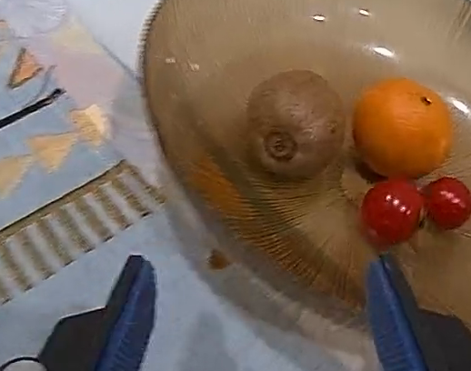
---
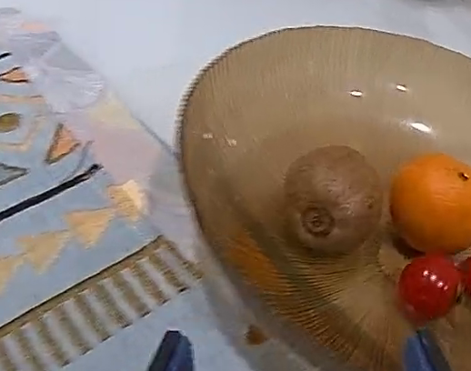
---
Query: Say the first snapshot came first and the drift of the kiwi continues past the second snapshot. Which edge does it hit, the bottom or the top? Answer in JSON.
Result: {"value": "the bottom"}
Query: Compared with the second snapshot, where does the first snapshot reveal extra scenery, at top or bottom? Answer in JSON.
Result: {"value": "bottom"}
